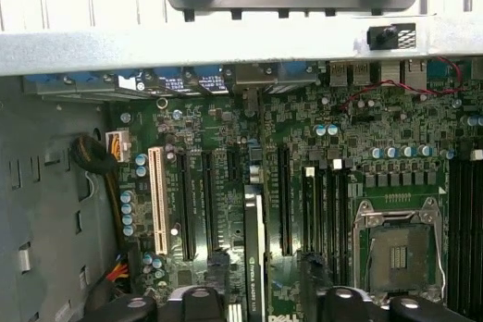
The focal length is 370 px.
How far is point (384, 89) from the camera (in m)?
0.29
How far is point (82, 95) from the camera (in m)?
0.20
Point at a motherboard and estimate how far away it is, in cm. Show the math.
Location: (200, 179)
Endpoints: (122, 218), (451, 209)
Apparent size = sqrt((451 - 122)^2 + (218 - 209)^2) = 329 px
True size: about 27.5 cm
Depth = focal length * true size / apparent size = 370 * 27.5 / 329 = 30.9 cm
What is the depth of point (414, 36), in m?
0.15
